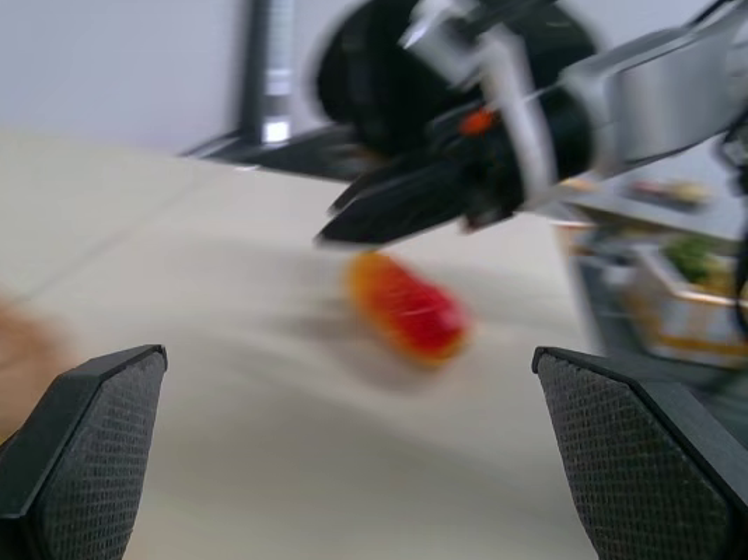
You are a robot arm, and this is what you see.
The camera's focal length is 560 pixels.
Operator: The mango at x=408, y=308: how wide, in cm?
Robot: 4.7 cm
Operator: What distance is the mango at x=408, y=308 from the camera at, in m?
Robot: 0.331 m
